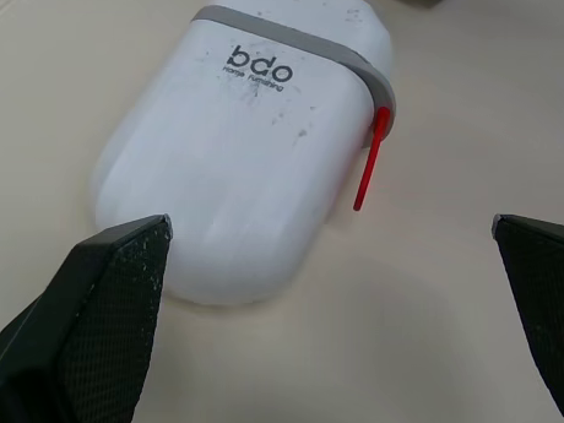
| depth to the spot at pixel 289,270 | 0.123 meters |
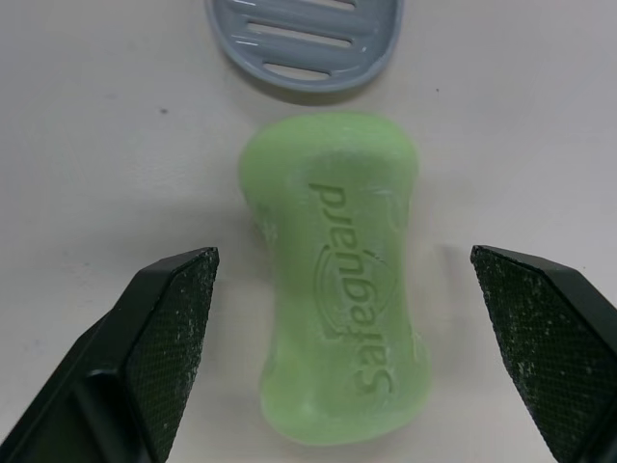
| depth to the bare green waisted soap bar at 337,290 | 0.088 meters |
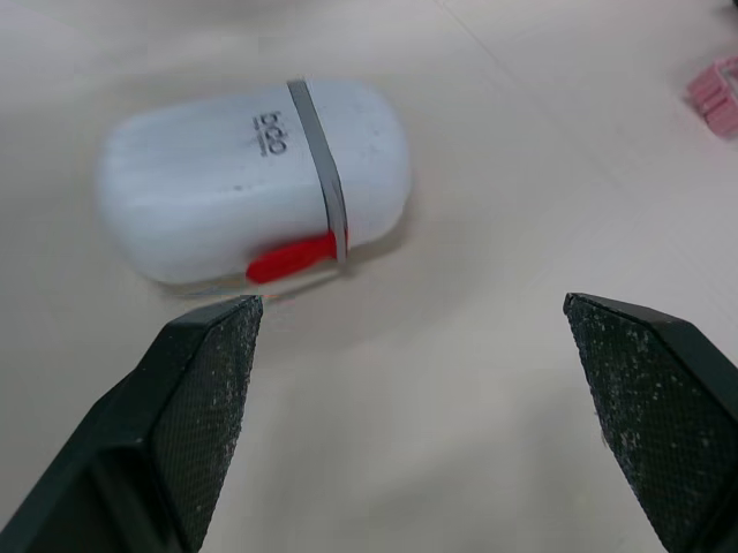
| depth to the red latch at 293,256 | 0.149 meters |
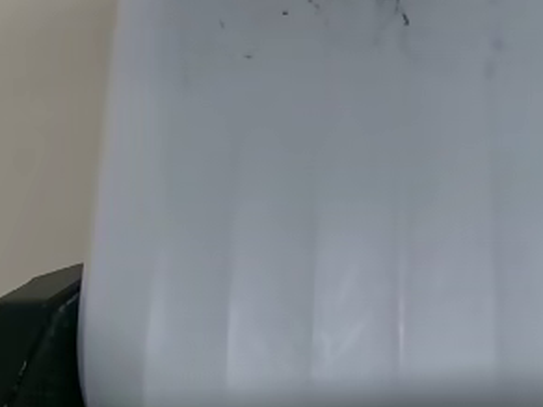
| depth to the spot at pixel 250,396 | 0.063 meters |
